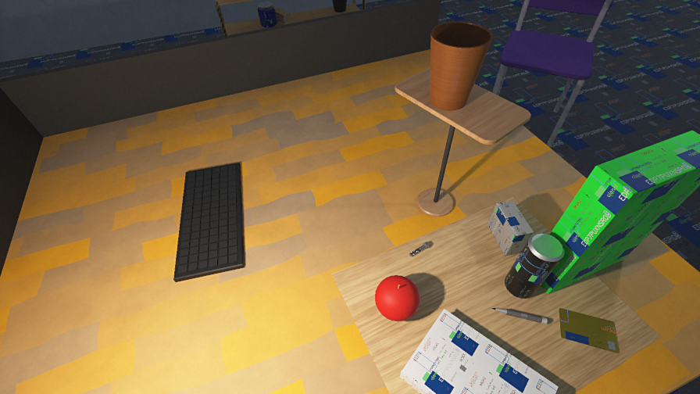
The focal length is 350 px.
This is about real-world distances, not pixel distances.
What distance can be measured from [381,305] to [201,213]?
446 mm

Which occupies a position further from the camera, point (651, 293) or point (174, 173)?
point (174, 173)

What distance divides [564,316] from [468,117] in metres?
0.382

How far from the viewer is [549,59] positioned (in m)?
1.828

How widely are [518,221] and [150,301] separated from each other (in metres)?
0.700

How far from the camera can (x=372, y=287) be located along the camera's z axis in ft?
2.145

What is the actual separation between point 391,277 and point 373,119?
53.7 centimetres

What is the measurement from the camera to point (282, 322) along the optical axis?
61.5 centimetres

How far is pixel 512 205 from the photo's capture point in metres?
0.684

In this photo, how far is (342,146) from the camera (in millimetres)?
924

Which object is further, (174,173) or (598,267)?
(174,173)

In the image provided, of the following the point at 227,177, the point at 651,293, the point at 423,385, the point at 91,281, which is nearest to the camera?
the point at 423,385

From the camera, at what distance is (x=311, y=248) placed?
0.715m

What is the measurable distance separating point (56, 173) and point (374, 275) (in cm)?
84.5

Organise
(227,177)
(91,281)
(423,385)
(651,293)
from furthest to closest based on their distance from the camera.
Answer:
(227,177) → (91,281) → (651,293) → (423,385)

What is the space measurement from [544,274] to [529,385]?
0.167 m

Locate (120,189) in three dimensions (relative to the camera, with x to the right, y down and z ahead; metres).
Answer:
(-0.551, -0.018, 0.844)

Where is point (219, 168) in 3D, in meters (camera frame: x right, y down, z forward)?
(-0.319, -0.070, 0.862)

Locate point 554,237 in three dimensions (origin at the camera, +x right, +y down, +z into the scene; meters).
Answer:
(0.323, 0.064, 0.555)

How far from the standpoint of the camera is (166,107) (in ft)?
3.475

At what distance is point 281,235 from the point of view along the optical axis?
73.9 cm

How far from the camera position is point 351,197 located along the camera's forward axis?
0.804 m
